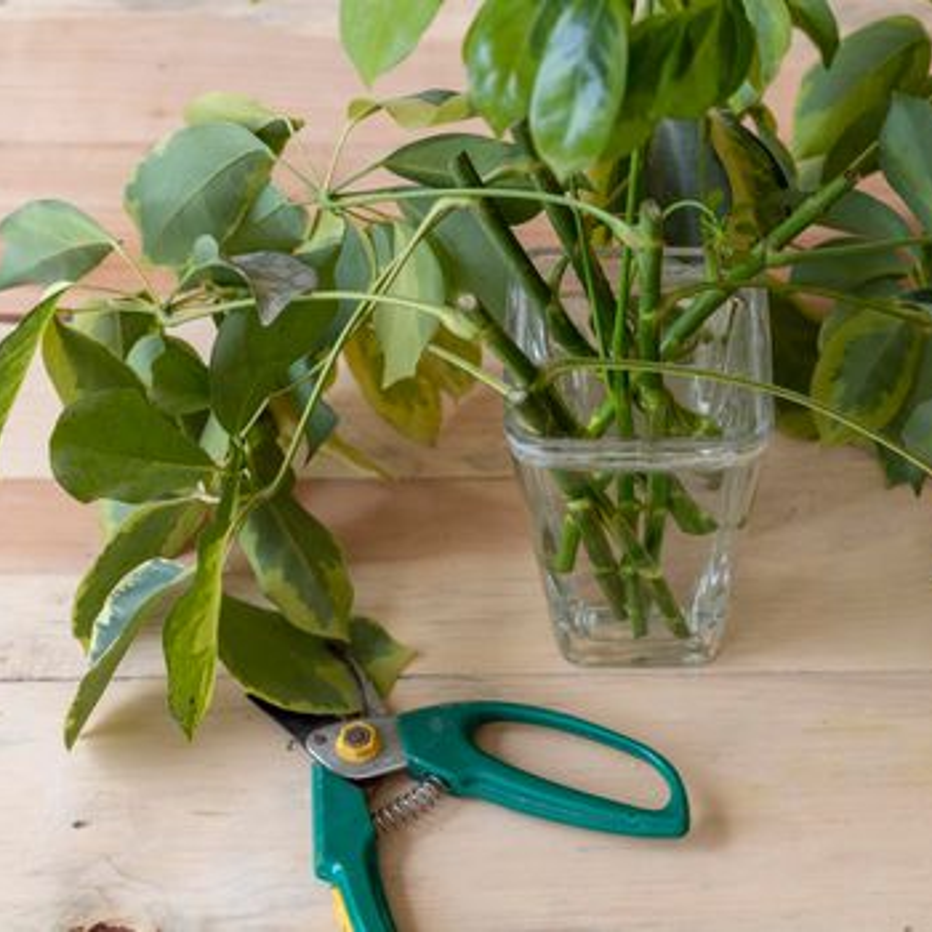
Please work out how wide the teal shear handle seen at <525, 789> is. Use mm. Number only.
Answer: 41
The transparent glass vase seen at <645, 480>: how wide (mm)? Number only.
Answer: 93
What's the span of the teal shear handle seen at <525, 789> along its longest direction (mm)? Number only.
Answer: 117
What does the transparent glass vase seen at <645, 480> measure lengthwise (mm)? Number only.
Answer: 164
From this vantage point, how far off is the yellow-green leaf seen at <198, 624> (mm)? Number only.
Answer: 977
Quick one: depth of the thin green stem seen at <754, 387> (mm)? Number only.
Answer: 991
